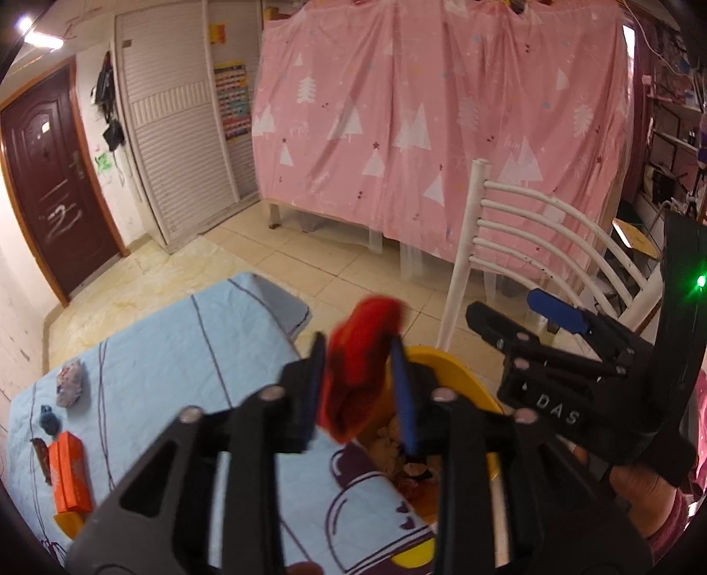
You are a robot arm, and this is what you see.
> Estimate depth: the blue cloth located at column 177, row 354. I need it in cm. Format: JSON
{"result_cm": 24.0}
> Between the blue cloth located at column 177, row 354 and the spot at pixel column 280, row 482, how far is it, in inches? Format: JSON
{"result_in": 7.0}
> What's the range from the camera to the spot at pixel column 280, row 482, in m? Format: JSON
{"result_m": 0.151}
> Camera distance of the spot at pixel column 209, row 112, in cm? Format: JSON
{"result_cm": 159.3}
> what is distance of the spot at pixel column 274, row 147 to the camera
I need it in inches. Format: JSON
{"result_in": 58.9}
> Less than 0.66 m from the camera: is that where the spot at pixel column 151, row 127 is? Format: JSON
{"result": false}
